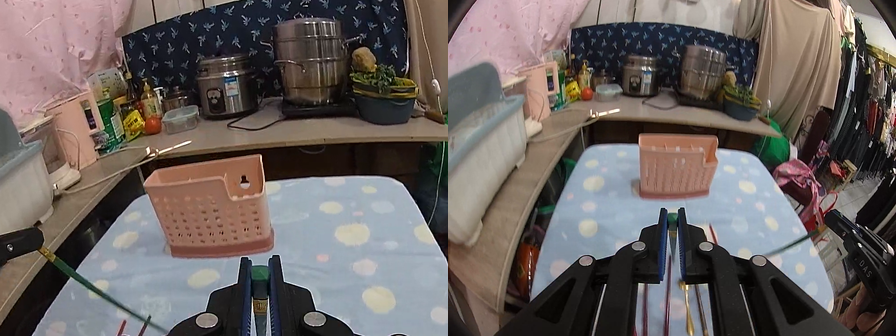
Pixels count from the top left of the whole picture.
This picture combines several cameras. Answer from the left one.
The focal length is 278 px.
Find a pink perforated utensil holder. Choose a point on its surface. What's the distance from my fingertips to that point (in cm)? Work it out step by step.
Where the fingertips would meet: pixel (263, 274), depth ≈ 12.9 cm
Pink perforated utensil holder: pixel (210, 206), depth ≈ 41.1 cm
Forward = object depth − fingertip depth = 41.1 − 12.9 = 28.2 cm
Right of the fingertips ≈ -7.7 cm
Down from the fingertips ≈ -2.4 cm
Distance = √(forward² + right² + down²) = √(28.2² + (-7.7)² + (-2.4)²) = 29.3 cm
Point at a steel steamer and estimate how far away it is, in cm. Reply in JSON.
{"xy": [311, 59], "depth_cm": 84.6}
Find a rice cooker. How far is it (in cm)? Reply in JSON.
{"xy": [226, 86], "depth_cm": 101.4}
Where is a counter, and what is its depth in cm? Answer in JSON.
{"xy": [304, 133], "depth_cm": 84.4}
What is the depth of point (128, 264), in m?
0.465
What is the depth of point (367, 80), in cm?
79.7
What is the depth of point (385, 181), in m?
0.592
